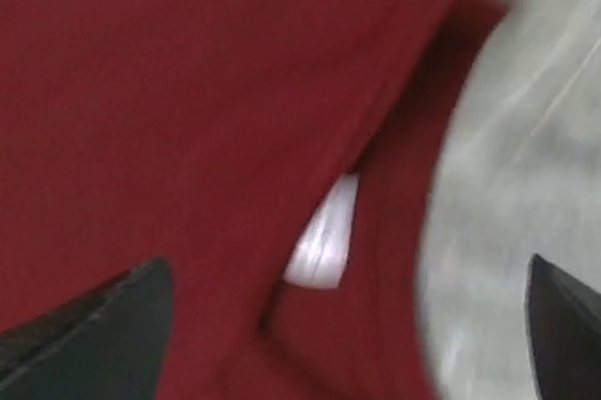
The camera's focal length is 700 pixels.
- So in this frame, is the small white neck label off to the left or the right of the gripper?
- left
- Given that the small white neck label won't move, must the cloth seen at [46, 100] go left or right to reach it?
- right
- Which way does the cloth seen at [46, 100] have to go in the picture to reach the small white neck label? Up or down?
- down
